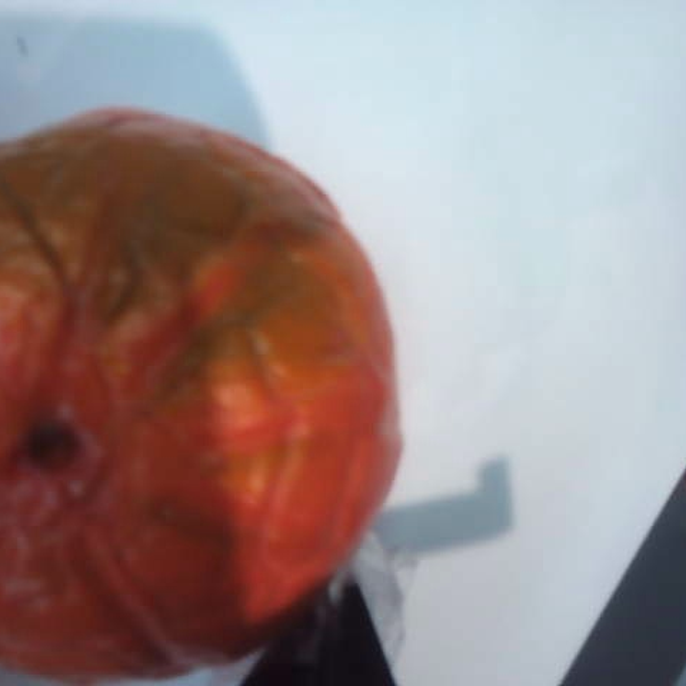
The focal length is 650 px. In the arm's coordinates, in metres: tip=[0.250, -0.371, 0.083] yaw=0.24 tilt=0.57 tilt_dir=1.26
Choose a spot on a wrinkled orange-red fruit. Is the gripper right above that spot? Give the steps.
Wrinkled orange-red fruit: pixel (165, 436)
Going straight down, the gripper lands at: (283, 515)
Offset right in the image ≈ -0.023 m
Offset up in the image ≈ 0.028 m
Image right, in the arm's axes = (cos(yaw), sin(yaw)) = (cos(0.24), sin(0.24)) = (0.971, 0.238)
Image up, in the arm's axes = (-sin(yaw), cos(yaw)) = (-0.238, 0.971)
Move = offset right · image right + offset up · image up = -0.023 · (0.971, 0.238) + 0.028 · (-0.238, 0.971) = (-0.029, 0.022) m
Goal = tip + move = (0.250, -0.371) + (-0.029, 0.022) = (0.221, -0.349) m
Length of the move = √((-0.029)² + 0.022²) = 0.036 m
Lined up (within 0.02 m)? 0.036 ≥ 0.02, so no
